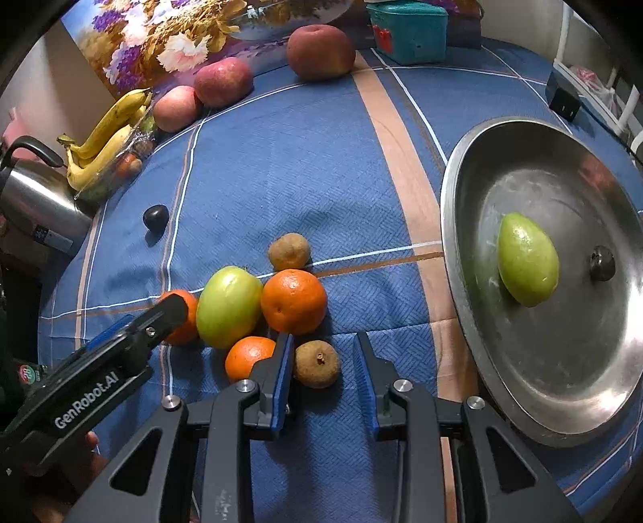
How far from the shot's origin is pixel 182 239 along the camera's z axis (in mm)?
193

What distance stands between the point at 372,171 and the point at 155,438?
18.7cm

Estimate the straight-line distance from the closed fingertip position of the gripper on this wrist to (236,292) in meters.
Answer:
0.06

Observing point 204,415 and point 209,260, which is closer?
point 204,415

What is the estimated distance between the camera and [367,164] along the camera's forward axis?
16.4cm

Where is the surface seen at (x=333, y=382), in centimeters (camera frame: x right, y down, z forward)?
(0.7, 5.6, 12.3)

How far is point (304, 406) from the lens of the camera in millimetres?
132

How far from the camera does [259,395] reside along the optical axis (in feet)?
0.25

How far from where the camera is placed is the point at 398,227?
146mm

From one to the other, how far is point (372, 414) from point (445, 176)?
4.84 inches

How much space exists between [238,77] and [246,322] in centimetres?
28.3

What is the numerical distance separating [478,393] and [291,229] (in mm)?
159

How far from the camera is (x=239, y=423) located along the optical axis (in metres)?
0.06

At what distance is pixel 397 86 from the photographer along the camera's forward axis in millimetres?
185

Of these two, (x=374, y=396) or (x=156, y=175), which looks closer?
(x=374, y=396)

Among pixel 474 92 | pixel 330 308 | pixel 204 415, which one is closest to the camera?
pixel 204 415

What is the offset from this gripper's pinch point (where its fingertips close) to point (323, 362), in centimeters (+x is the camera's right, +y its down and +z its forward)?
(0.1, 0.7, -1.0)

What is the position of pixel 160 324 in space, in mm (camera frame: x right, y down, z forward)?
(-90, 27, 116)

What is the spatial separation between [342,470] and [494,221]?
0.19 meters

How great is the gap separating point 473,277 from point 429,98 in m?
0.18

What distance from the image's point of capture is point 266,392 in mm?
75

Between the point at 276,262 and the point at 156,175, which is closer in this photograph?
the point at 276,262

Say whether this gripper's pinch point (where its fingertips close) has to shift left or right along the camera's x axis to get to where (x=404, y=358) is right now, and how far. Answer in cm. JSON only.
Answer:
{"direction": "right", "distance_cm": 4.5}

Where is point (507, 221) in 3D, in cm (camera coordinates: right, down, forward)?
(10.4, -3.1, 10.6)

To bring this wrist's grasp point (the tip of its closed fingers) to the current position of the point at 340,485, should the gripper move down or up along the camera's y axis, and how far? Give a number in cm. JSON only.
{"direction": "down", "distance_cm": 9.1}

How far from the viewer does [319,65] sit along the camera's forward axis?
0.19 meters

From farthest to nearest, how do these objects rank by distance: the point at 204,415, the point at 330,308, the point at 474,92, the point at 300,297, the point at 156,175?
1. the point at 156,175
2. the point at 474,92
3. the point at 330,308
4. the point at 300,297
5. the point at 204,415
